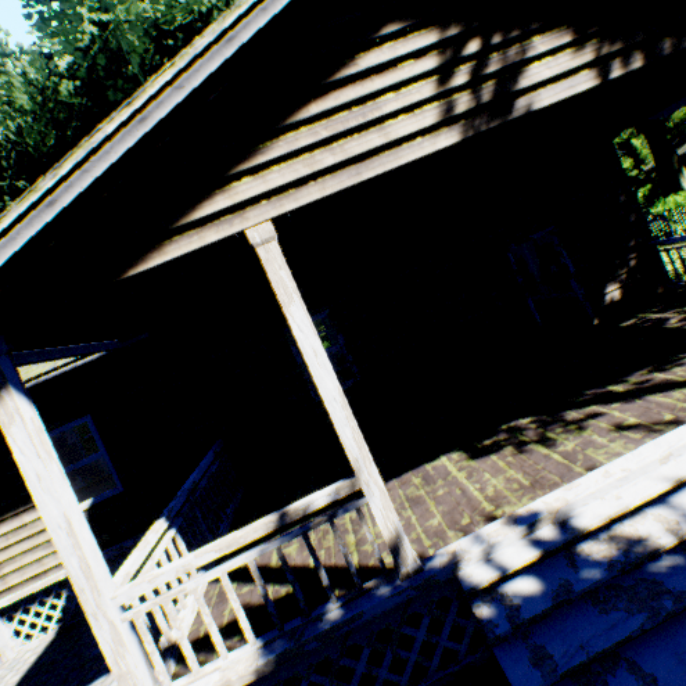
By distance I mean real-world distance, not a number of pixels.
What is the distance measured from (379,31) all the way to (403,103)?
0.70 metres

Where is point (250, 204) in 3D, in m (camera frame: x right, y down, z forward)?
(-0.81, -1.25, 3.86)

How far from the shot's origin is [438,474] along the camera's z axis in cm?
597

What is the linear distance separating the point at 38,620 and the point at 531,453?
31.5 feet

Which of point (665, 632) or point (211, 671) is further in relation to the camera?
point (211, 671)

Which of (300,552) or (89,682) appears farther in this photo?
(89,682)

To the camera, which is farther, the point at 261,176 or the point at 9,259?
the point at 261,176

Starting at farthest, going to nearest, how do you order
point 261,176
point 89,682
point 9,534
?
point 9,534
point 89,682
point 261,176

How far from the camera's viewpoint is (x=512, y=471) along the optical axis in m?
5.22

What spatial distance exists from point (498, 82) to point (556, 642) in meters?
4.72

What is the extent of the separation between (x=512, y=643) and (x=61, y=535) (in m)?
3.76

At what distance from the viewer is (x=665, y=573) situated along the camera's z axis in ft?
11.8

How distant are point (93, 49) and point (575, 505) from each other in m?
20.1

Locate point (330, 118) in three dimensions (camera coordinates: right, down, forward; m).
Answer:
(-0.11, -2.05, 3.85)

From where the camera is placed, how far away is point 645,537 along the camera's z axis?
3759 millimetres

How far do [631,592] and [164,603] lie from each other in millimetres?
3843

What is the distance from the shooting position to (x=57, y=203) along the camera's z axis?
10.7 ft

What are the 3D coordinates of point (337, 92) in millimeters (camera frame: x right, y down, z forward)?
(-43, -2296, 3839)

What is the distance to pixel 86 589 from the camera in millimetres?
3989

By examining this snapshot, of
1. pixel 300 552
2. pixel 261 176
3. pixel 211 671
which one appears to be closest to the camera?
pixel 261 176

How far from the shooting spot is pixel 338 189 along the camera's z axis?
390cm

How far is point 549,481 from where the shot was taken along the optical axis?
471 centimetres

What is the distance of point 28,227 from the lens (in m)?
3.26
